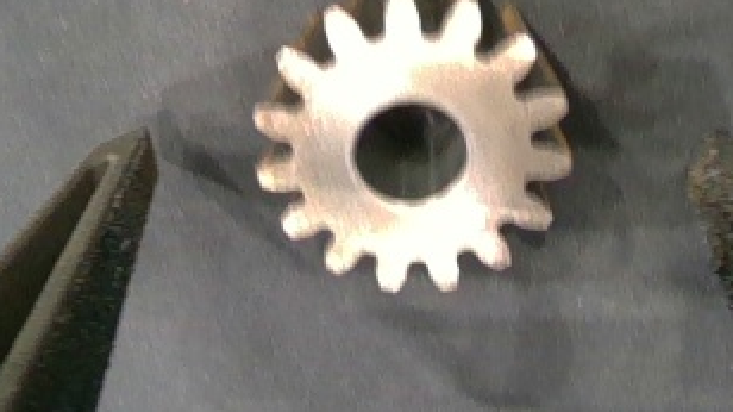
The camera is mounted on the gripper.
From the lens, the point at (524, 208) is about 10.7cm away.
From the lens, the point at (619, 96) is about 12.2cm away.
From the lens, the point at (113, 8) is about 12.0cm away.
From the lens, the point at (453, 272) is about 11.1cm away.
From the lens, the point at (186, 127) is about 12.9cm away.
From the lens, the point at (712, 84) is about 12.1cm away.
